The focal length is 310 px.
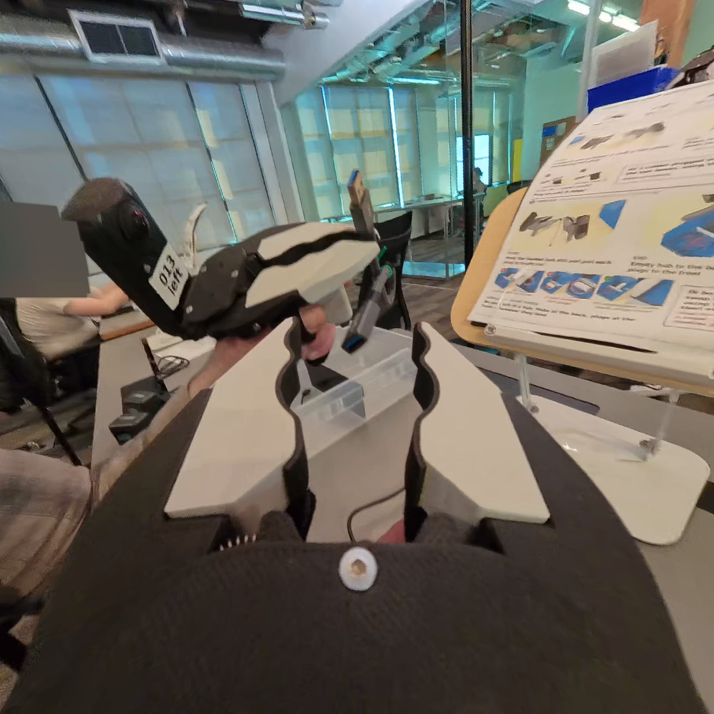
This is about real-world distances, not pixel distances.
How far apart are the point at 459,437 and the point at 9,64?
548.2cm

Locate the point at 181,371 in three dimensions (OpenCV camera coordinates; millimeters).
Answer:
(-574, 46, 1021)

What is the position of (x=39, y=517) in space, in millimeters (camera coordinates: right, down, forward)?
(-307, 155, 304)

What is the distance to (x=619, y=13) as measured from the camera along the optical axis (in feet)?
9.396

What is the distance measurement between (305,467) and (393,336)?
1.803 ft

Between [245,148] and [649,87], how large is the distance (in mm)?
5049

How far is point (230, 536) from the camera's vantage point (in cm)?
6.2

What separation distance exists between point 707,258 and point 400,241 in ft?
3.835

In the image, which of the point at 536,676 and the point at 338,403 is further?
the point at 338,403

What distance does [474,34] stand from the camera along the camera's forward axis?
11.188ft

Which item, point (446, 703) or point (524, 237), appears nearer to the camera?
point (446, 703)

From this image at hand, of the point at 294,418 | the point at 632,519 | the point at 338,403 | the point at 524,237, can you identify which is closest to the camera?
the point at 294,418

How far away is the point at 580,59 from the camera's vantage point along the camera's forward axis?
11.705 feet

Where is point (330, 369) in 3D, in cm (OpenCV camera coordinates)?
(-6.2, 2.9, 71.8)

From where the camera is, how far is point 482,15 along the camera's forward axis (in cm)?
274.3

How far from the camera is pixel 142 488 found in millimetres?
65

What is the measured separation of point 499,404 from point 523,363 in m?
0.370

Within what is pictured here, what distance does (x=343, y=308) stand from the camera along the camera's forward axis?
0.224m

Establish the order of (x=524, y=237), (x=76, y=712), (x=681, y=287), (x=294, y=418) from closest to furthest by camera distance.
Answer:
(x=76, y=712)
(x=294, y=418)
(x=681, y=287)
(x=524, y=237)

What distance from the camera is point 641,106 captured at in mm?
438

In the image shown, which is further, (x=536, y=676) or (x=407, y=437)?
(x=407, y=437)

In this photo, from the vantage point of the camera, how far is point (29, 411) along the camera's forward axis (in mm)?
2531

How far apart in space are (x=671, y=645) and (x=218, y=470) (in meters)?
0.081
